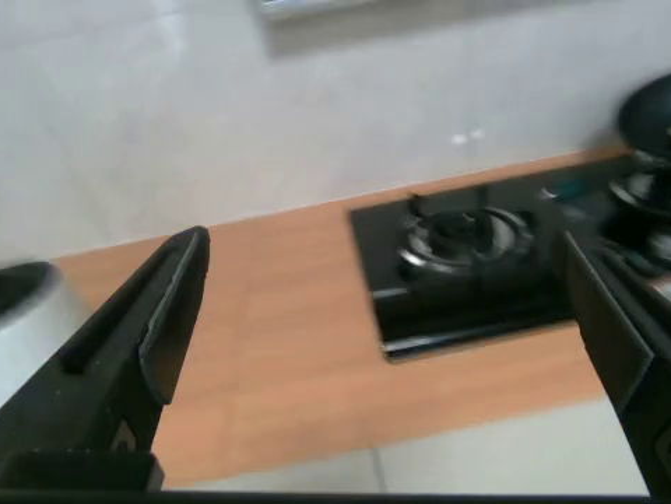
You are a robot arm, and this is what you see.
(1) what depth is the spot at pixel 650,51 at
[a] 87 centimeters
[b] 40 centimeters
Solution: a
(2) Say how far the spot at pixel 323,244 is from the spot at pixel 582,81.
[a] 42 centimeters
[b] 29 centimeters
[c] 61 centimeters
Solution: c
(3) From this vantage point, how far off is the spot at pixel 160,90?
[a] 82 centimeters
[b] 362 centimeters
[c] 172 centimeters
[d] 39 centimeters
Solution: a
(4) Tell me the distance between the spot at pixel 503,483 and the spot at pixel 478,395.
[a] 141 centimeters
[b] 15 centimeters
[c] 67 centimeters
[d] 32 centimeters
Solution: b
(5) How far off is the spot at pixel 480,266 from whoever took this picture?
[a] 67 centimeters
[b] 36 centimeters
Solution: a
